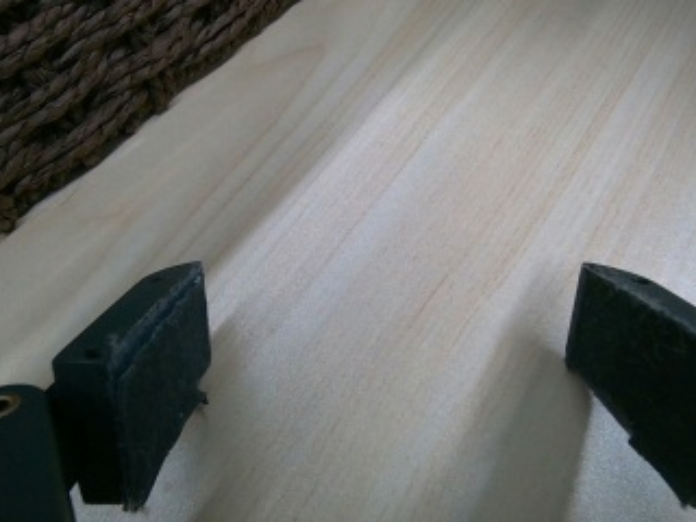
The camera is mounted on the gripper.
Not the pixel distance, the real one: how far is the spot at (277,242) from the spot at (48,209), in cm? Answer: ~6.0 cm
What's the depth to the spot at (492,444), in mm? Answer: Roughly 95 mm from the viewpoint.
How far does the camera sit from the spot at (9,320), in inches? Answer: Maybe 4.2 in.
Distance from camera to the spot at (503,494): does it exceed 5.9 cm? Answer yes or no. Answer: yes
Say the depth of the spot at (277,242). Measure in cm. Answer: Estimated at 11.8 cm.
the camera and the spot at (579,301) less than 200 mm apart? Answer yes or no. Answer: yes
